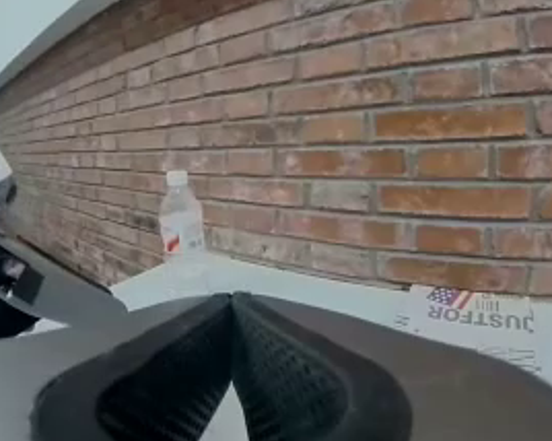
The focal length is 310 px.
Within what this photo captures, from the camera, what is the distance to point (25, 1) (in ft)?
2.551

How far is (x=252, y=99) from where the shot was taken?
1.918 ft

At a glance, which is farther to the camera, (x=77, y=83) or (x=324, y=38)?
(x=77, y=83)

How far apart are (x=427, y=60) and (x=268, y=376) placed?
1.606 feet

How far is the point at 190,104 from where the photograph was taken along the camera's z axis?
0.669 metres

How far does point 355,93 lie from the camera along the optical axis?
488mm

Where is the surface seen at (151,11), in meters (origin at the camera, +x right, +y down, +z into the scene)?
(-0.325, -0.545, 0.655)

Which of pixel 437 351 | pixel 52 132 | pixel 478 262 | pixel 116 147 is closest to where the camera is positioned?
pixel 437 351

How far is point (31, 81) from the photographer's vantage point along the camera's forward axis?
1.161 meters

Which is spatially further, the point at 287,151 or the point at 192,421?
the point at 287,151

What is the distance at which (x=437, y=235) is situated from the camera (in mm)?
490

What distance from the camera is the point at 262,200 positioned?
0.640 m

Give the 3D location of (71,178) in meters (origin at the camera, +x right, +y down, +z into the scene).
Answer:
(-0.814, -0.137, 1.078)

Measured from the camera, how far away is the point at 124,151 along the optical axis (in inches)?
33.11

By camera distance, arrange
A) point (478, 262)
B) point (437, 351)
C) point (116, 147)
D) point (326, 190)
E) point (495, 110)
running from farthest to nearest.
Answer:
point (116, 147)
point (326, 190)
point (478, 262)
point (495, 110)
point (437, 351)

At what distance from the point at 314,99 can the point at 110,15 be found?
747mm

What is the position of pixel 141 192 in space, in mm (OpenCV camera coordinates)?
(-386, -70, 845)

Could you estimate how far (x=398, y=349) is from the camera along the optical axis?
0.085 meters

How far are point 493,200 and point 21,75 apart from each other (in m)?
2.023

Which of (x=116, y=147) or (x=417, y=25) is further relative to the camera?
(x=116, y=147)

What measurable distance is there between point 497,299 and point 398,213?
0.646ft

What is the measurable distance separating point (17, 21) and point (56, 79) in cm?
31.9

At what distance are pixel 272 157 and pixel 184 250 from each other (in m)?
0.251
